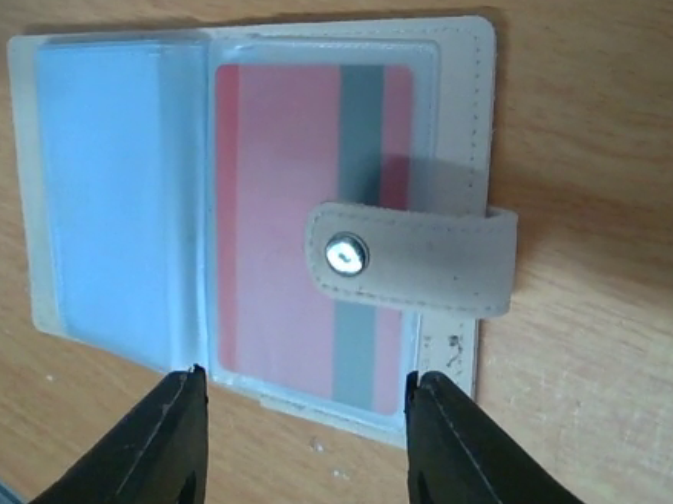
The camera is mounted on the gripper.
[request] From the camera's view, to reach the thin credit card at 308,134, which way must the card holder at 181,155 travel horizontally?
[reply] right
[request] As seen in this image, should the gripper go up or down to move toward the thin credit card at 308,134?
[reply] up
